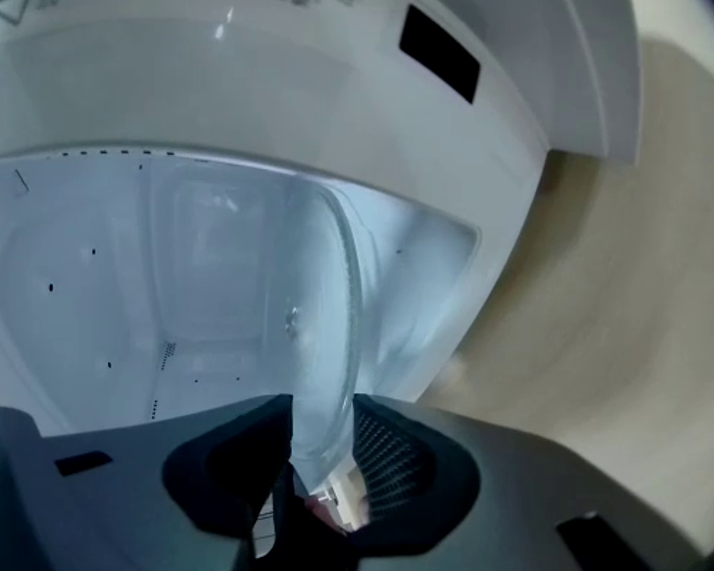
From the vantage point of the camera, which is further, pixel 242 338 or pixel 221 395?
pixel 242 338

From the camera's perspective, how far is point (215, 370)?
0.896 feet

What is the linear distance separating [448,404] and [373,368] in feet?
0.17

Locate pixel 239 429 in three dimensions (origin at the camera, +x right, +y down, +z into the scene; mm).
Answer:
(-38, 49, 56)

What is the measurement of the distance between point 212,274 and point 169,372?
0.16 metres

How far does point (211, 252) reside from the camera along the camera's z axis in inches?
9.22

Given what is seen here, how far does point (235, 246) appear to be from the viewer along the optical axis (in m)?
0.24

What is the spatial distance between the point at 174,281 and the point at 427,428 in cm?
31.8

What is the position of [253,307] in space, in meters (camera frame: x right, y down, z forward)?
(-0.152, 0.033, 0.294)

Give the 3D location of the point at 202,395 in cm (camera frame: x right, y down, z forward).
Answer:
(-21.1, 15.6, 23.2)

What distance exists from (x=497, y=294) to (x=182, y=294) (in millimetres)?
341

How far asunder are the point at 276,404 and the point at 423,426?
0.06m

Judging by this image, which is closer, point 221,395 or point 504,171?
point 504,171

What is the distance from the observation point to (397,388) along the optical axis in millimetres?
99

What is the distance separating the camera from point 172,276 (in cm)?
22.3

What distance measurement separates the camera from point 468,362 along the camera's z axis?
113mm

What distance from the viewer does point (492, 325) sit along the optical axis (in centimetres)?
10.4

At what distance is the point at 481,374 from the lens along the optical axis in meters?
0.11

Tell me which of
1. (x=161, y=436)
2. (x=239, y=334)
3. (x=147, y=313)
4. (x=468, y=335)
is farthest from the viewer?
(x=239, y=334)

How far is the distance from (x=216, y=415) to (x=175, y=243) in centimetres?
25.0

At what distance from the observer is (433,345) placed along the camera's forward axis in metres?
0.09

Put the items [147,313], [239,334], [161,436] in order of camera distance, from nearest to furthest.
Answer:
[161,436], [147,313], [239,334]
